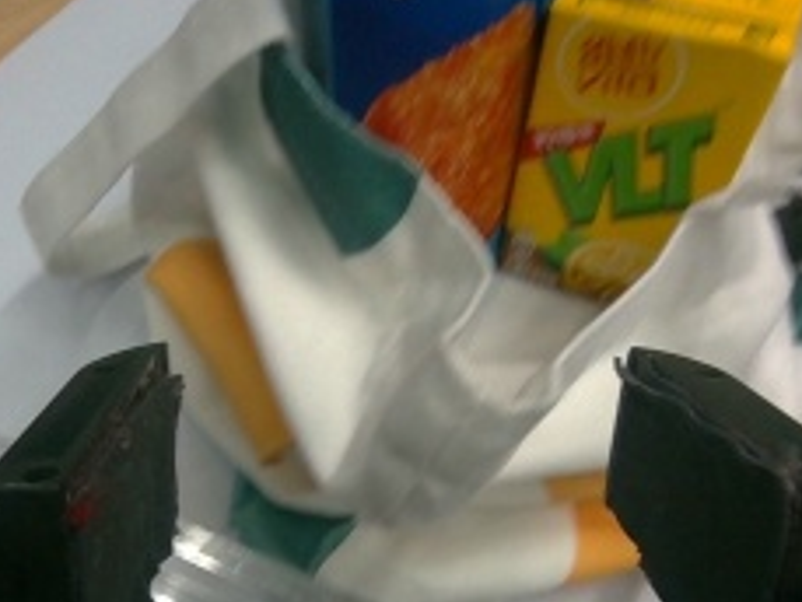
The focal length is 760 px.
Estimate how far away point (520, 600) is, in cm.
22.0
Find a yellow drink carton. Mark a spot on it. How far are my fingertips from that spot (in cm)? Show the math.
Where the fingertips would meet: pixel (393, 392), depth ≈ 11.2 cm
Yellow drink carton: pixel (667, 47), depth ≈ 20.3 cm
Forward = object depth − fingertip depth = 20.3 − 11.2 = 9.1 cm
Right of the fingertips ≈ 8.2 cm
Down from the fingertips ≈ -9.1 cm
Distance = √(forward² + right² + down²) = √(9.1² + 8.2² + (-9.1)²) = 15.3 cm
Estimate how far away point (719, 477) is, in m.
0.08
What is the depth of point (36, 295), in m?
0.30
